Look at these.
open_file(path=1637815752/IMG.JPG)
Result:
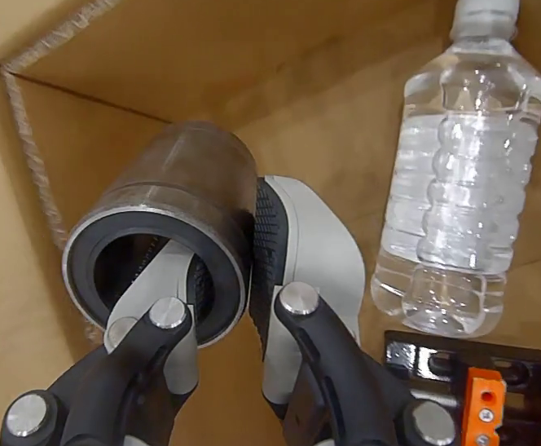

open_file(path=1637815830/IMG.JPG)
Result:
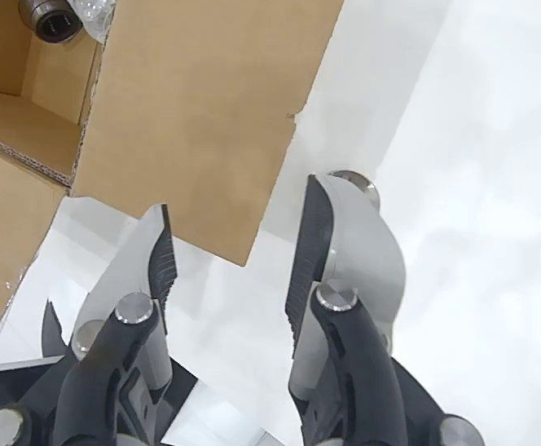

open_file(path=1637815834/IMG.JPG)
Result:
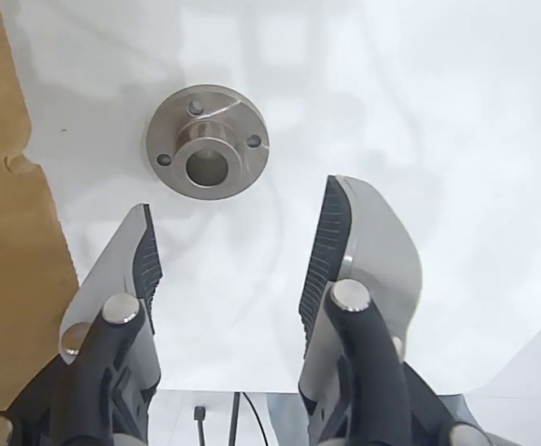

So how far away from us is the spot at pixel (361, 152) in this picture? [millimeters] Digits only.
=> 196
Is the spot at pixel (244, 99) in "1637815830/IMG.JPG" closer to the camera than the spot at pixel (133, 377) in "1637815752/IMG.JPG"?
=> No.
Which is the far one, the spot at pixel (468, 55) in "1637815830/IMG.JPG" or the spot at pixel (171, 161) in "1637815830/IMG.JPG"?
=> spot at pixel (468, 55) in "1637815830/IMG.JPG"
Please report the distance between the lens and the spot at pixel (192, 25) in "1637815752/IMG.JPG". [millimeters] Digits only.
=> 171
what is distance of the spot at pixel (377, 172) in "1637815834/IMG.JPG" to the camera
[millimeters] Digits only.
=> 205
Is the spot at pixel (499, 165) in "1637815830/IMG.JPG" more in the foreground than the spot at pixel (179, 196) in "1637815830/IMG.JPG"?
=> No.
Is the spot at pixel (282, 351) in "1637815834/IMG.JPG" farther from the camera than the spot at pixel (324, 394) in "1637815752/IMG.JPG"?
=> Yes.
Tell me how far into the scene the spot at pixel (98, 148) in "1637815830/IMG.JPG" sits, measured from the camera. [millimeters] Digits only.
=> 229
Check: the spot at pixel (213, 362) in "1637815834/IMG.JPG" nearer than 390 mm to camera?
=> Yes.
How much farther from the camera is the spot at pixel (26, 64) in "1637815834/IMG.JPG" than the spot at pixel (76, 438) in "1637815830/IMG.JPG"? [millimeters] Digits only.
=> 78
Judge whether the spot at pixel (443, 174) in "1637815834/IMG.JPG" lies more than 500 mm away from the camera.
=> No.
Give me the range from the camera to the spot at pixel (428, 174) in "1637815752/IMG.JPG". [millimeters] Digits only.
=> 206
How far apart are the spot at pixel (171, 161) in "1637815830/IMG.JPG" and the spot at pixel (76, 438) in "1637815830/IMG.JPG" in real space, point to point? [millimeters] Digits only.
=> 163
